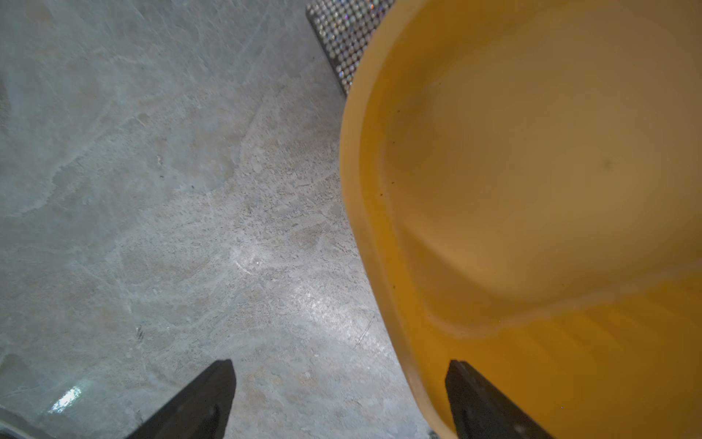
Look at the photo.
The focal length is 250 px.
Give me the depth of the spot at pixel x=628, y=63. Round it.
Around 11 cm.
The glittery tube seen at x=346, y=34 is how far from the camera? Round it.
Around 12 cm.
How far is the spot at pixel x=319, y=161 from me, looking through this camera? Round it.
Around 13 cm.
For the spot at pixel x=591, y=71 and the spot at pixel x=181, y=331, whose distance to the camera is larger?
The spot at pixel x=181, y=331.
Compute the depth of the spot at pixel x=53, y=197 in camera coordinates. Round it.
Around 15 cm.
5.9 cm — is the spot at pixel x=405, y=224 closer than that to the camera?
Nope.
